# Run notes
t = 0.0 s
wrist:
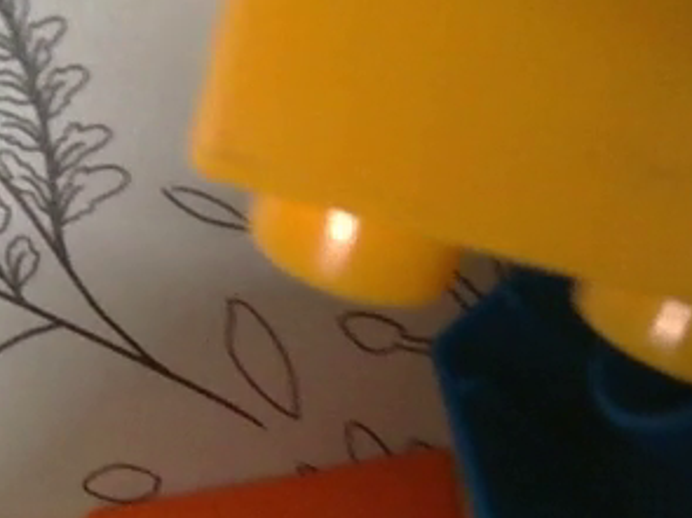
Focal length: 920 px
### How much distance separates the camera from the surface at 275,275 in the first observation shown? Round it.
The surface at 275,275 in the first observation shown appears at a camera distance of 7 cm.

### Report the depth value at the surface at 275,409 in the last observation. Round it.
Relative to the camera, the surface at 275,409 in the last observation sits at a depth of 7 cm.

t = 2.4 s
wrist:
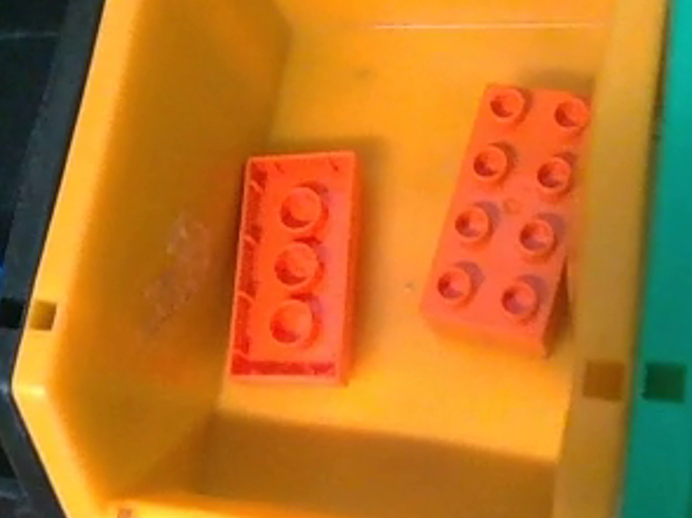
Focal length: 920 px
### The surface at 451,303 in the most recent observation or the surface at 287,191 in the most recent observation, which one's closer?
Measured from the camera, the closer of the surface at 287,191 in the most recent observation and the surface at 451,303 in the most recent observation is the surface at 451,303 in the most recent observation.

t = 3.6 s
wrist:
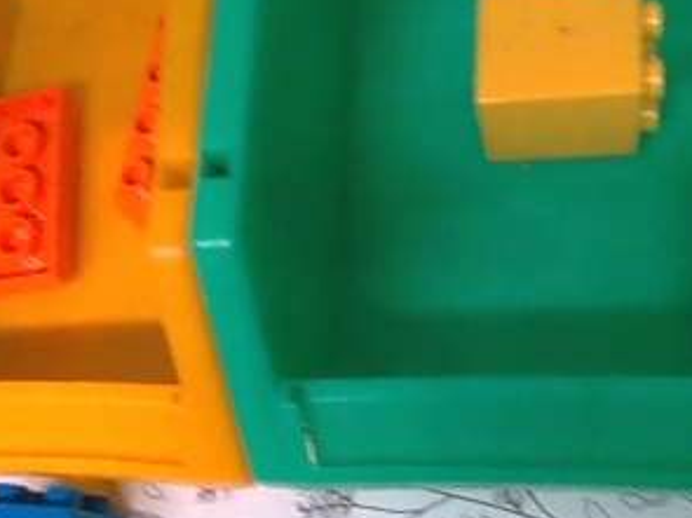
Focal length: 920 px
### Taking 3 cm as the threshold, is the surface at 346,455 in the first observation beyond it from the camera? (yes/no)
yes

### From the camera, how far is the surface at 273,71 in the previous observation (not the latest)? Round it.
As far as I can tell, the surface at 273,71 in the previous observation (not the latest) is 28 cm from the camera.

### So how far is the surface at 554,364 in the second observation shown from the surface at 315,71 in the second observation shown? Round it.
Going straight from the surface at 554,364 in the second observation shown to the surface at 315,71 in the second observation shown covers 11 cm.

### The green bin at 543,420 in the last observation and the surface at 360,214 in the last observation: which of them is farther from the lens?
Of the green bin at 543,420 in the last observation and the surface at 360,214 in the last observation, the more remote from the camera is the surface at 360,214 in the last observation.

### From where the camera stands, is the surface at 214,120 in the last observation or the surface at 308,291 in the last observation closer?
Measured from the camera, the closer of the surface at 214,120 in the last observation and the surface at 308,291 in the last observation is the surface at 214,120 in the last observation.

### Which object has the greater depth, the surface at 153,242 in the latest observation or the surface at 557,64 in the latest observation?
Between the surface at 153,242 in the latest observation and the surface at 557,64 in the latest observation, the one lying at greater depth is the surface at 557,64 in the latest observation.

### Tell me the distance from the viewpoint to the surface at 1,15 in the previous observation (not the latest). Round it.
The photo places the surface at 1,15 in the previous observation (not the latest) at a depth of 31 cm.

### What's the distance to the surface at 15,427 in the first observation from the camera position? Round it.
The surface at 15,427 in the first observation lies at roughly 7 cm from the camera.

